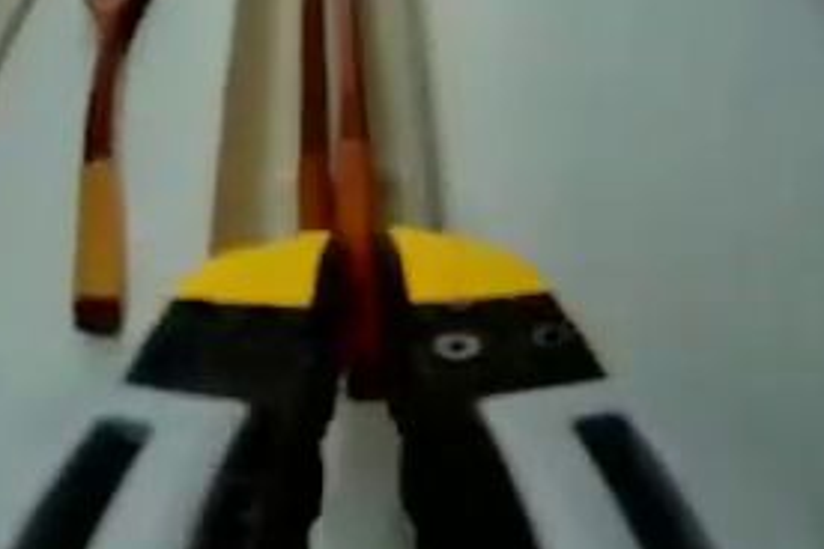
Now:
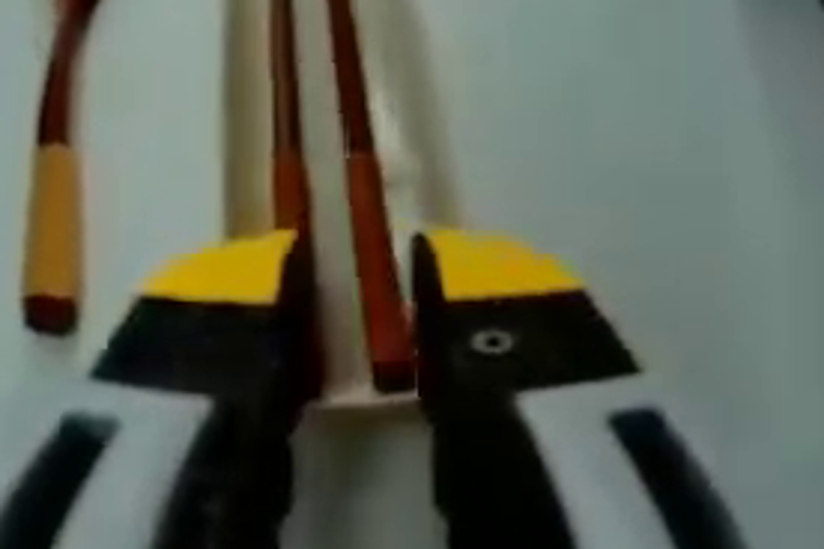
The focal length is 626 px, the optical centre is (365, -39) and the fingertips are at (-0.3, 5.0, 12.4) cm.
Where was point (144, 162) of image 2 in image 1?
[179, 169]
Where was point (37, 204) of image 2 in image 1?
[84, 216]
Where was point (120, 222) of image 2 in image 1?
[159, 228]
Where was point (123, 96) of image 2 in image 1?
[160, 113]
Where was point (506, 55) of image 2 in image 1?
[522, 40]
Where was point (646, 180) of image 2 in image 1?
[663, 157]
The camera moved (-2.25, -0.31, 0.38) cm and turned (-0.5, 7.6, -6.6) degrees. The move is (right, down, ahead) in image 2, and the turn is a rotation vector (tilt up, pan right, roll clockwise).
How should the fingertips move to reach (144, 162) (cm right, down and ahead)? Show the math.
In image 1: (179, 169)
Lens distortion: large, but it mostly cancels out here
Corrected for the turn = (179, 169) rotated by (0.5, -7.6, 6.6) degrees = (61, 145)
Parallax in x = 61 − 144 = -83 px
Pixels from centre = 61 − 365 = -304 px
Depth = (focal length × move right − pixels from centre × move ahead) / parallax = (626 × (-2.25) − (-304) × 0.38) / (-83) = (-1408.5 − (-115.52)) / (-83) = -1292.98 / (-83) = 15.6 cm
Right of the camera ≈ -6.0 cm
Down from the camera ≈ 5.4 cm
Offset = (right, down, depth) − fingertips = (-6.0, 5.4, 15.6) − (-0.3, 5.0, 12.4) = (-5.7, 0.4, 3.2) cm
Would closing now pinch that exact spot? no
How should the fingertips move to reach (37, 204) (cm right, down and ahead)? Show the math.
In image 1: (84, 216)
Lens distortion: large, but it mostly cancels out here
Corrected for the turn = (84, 216) rotated by (0.5, -7.6, 6.6) degrees = (-52, 187)
Parallax in x = -52 − 37 = -89 px
Pixels from centre = -52 − 365 = -417 px
Depth = (focal length × move right − pixels from centre × move ahead) / parallax = (626 × (-2.25) − (-417) × 0.38) / (-89) = (-1408.5 − (-158.46)) / (-89) = -1250.04 / (-89) = 14.0 cm
Right of the camera ≈ -8.7 cm
Down from the camera ≈ 6.4 cm
Offset = (right, down, depth) − fingertips = (-8.7, 6.4, 14.0) − (-0.3, 5.0, 12.4) = (-8.4, 1.4, 1.6) cm
Would closing now pinch that exact spot? no
